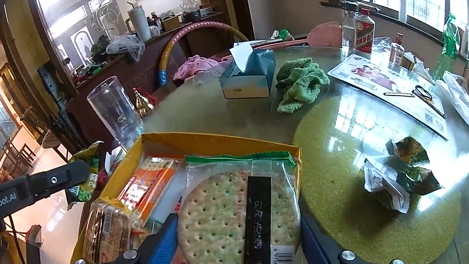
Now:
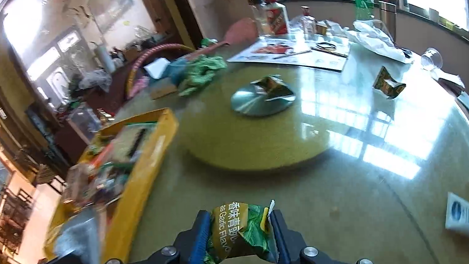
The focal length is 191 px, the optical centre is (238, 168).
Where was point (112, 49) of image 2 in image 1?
[150, 14]
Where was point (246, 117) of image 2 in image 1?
hidden
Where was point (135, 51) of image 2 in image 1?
[176, 22]
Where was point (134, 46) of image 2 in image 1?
[175, 16]
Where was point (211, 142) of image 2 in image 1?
[351, 220]
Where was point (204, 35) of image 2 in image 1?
[252, 22]
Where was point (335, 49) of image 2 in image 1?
[432, 101]
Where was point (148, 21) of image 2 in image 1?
out of view
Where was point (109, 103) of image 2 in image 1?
[137, 74]
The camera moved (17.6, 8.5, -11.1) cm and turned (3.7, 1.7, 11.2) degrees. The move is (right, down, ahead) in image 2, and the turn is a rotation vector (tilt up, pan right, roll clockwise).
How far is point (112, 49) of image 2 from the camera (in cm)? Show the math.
In image 1: (150, 14)
Lens distortion: too large to triangulate
Estimated depth ≈ 101.7 cm
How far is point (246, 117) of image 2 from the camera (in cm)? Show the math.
In image 1: hidden, so can't triangulate
Estimated depth ≈ 31.0 cm
